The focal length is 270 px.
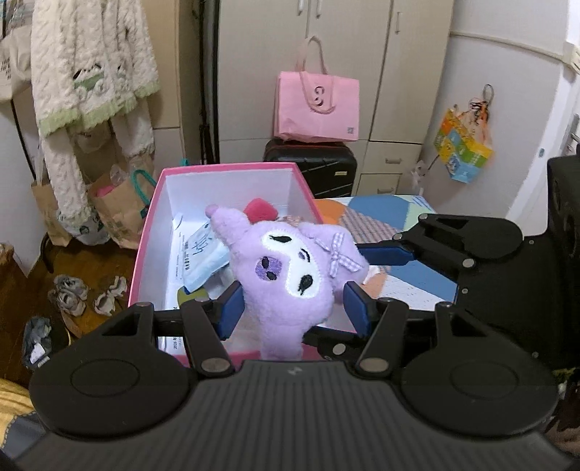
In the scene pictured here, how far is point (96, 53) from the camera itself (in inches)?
20.20

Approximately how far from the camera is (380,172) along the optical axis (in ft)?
4.411

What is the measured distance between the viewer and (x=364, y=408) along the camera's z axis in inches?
1.74

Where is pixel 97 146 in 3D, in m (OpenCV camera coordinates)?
(-0.919, -0.361, 0.995)

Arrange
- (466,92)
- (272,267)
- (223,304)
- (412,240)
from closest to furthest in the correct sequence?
(223,304)
(272,267)
(412,240)
(466,92)

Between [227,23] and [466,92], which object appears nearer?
[227,23]

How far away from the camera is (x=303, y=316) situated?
13.6cm

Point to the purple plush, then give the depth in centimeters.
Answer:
(290,275), 14.4 centimeters

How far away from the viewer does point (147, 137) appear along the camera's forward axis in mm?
1025

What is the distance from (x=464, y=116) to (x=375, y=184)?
62.1cm

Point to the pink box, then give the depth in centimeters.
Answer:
(147, 233), 27.0 centimeters

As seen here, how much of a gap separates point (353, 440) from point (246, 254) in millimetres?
126

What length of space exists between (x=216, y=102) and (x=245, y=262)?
76.0cm

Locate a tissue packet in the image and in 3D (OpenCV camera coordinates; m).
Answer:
(199, 257), at (-0.108, 0.039, 0.301)

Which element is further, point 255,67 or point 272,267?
point 255,67

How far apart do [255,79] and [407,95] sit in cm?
69.7

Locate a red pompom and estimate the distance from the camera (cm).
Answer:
(259, 209), 40.9 cm

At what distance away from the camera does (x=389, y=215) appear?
51.3cm

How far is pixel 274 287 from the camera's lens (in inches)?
5.53

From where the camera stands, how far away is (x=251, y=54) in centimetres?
86.0

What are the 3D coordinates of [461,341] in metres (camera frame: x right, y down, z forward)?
(0.049, 0.035, 0.062)
